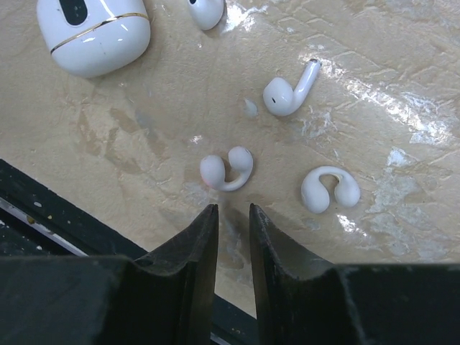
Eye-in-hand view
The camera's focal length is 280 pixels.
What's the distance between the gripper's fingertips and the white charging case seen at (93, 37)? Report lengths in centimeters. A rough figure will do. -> 11
